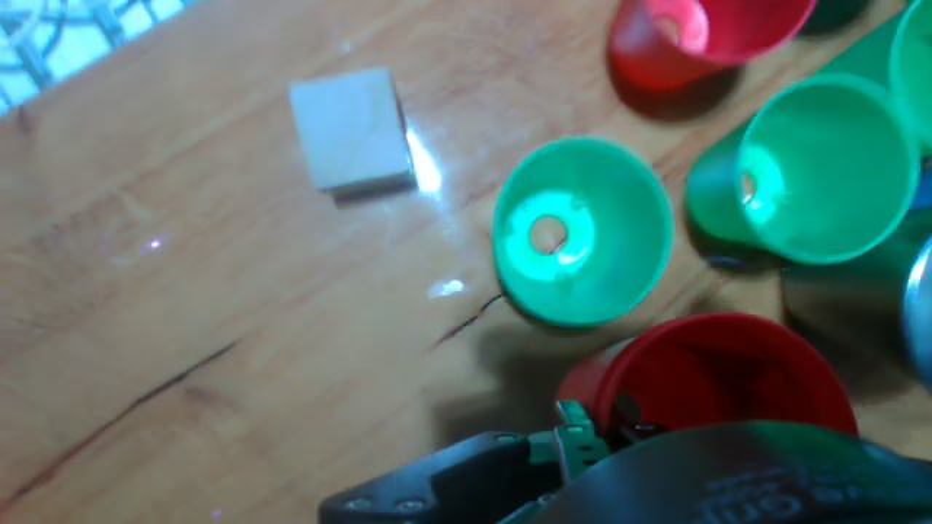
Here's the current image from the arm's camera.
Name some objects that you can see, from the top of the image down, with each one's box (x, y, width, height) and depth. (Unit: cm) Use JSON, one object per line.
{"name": "wooden block", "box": [290, 68, 126, 128], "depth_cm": 30.8}
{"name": "green cup", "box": [686, 74, 233, 191], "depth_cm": 33.1}
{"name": "green cup", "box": [492, 137, 181, 191], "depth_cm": 34.5}

